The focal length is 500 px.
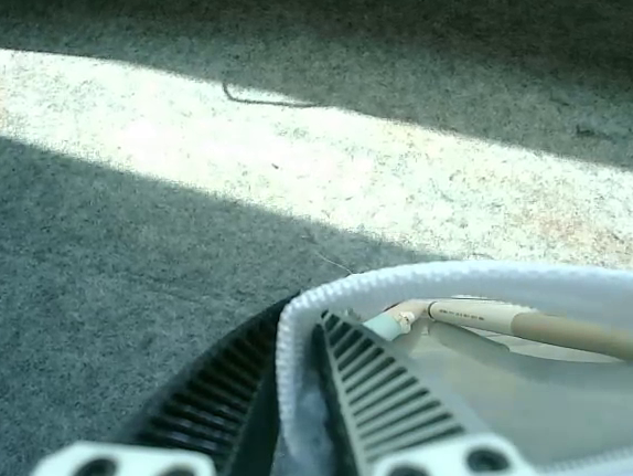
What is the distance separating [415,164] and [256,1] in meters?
0.151

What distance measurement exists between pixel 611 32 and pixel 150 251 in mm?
328

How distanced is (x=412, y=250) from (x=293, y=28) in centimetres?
16.4

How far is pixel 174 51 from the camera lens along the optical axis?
1.038ft

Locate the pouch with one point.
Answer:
[462, 282]

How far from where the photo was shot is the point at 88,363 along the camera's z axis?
26.8cm

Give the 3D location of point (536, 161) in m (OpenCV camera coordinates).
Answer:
(0.135, -0.047, 0.306)

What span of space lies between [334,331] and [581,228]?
0.753 feet

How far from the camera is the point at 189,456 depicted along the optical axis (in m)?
0.078

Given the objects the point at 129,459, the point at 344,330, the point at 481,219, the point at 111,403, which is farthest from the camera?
the point at 481,219

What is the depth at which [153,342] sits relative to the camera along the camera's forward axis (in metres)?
0.272

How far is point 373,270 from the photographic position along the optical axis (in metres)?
0.285

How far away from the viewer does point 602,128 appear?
31.3cm

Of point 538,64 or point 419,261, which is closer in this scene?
point 419,261

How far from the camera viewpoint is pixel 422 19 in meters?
0.329

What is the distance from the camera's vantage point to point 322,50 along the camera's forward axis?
0.320m

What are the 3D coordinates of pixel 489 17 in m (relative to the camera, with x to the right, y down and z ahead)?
(0.115, -0.147, 0.331)

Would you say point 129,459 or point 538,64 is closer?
point 129,459
